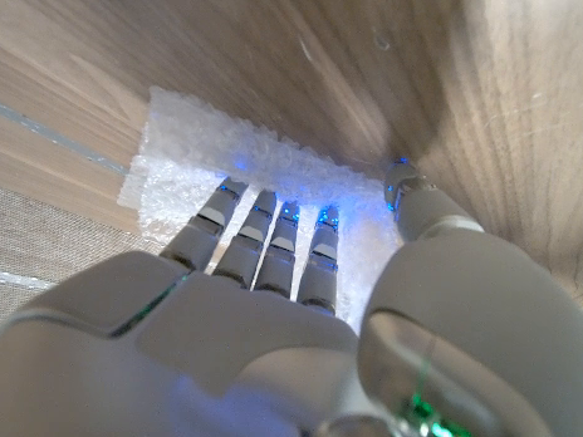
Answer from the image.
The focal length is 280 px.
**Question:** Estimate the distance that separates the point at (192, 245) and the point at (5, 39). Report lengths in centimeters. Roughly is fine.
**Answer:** Approx. 10 cm

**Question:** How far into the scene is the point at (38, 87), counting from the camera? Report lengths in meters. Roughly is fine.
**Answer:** Approx. 0.12 m

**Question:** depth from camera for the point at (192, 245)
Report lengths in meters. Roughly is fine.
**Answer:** Approx. 0.09 m

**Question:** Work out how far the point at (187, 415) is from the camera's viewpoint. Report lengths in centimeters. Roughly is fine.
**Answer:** Approx. 5 cm

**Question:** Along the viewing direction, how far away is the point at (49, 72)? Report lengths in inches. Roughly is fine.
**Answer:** Approx. 4 in

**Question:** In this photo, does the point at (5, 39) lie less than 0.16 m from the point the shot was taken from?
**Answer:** Yes

